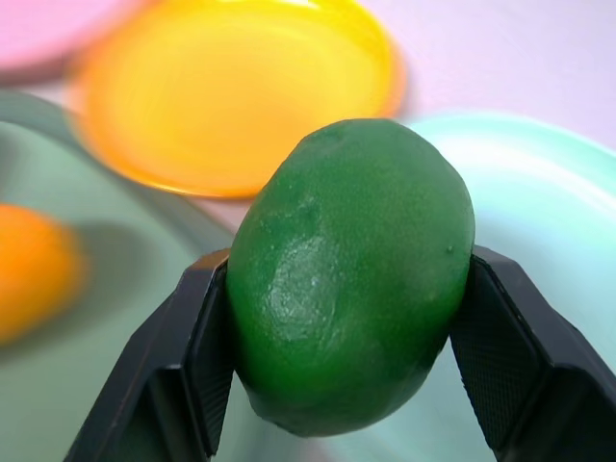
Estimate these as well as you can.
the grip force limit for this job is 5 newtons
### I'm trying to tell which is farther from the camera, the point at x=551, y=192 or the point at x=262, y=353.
the point at x=551, y=192

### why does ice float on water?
ice floats because it's less dense than liquid water.

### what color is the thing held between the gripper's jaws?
green

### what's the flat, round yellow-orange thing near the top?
a plate

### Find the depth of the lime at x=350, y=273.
~68 millimetres

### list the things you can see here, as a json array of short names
["green fruit", "yellow-orange plate", "mint plate", "grayish green plate", "blurry orange object", "pink object", "gripper jaws"]

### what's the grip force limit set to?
5 newtons

